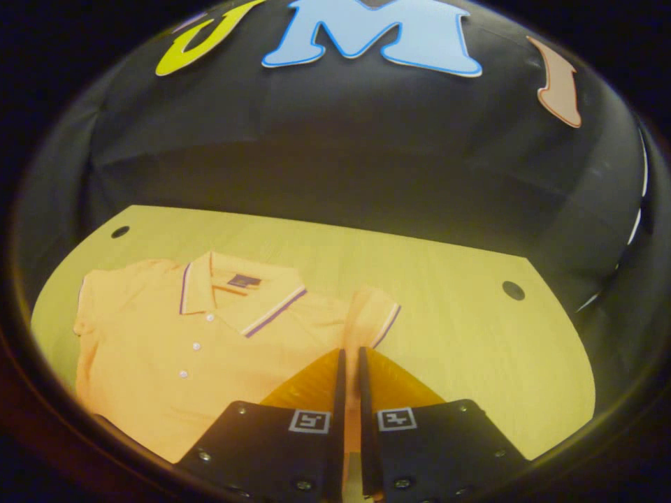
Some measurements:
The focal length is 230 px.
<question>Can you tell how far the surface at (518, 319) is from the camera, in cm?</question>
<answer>24.0</answer>
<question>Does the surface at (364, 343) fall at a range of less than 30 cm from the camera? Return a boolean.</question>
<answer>True</answer>
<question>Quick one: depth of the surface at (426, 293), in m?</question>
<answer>0.287</answer>
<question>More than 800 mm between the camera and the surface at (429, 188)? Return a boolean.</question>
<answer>False</answer>
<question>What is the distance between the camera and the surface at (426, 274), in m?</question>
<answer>0.321</answer>
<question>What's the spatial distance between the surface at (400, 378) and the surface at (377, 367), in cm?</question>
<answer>1.9</answer>
